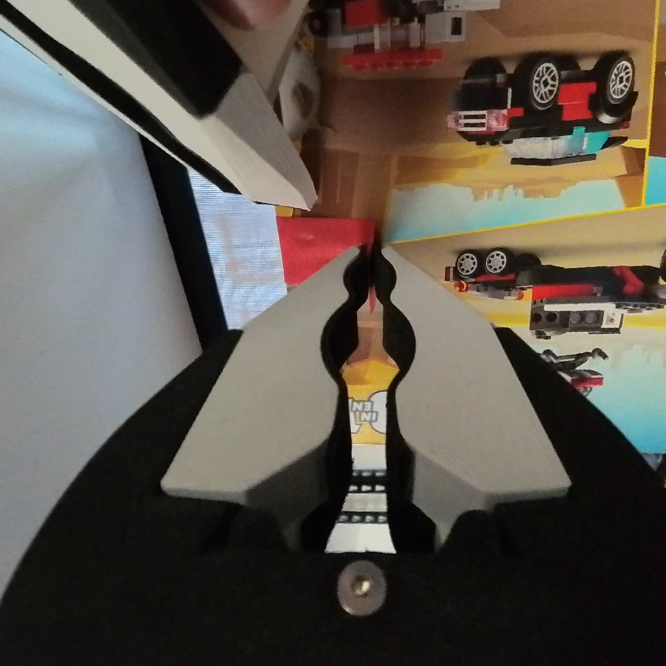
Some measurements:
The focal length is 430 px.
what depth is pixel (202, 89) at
3.1 inches.
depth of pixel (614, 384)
6.2 inches.
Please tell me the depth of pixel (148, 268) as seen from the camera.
26.1 inches.
